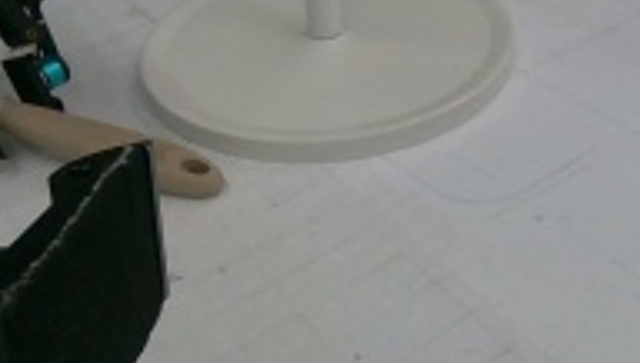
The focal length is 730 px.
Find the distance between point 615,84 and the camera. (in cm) 36.0
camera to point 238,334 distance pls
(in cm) 26.2
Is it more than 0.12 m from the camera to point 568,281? Yes
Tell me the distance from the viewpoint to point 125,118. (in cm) 37.9
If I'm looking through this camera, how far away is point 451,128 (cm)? 34.3
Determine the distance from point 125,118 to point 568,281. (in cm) 23.4
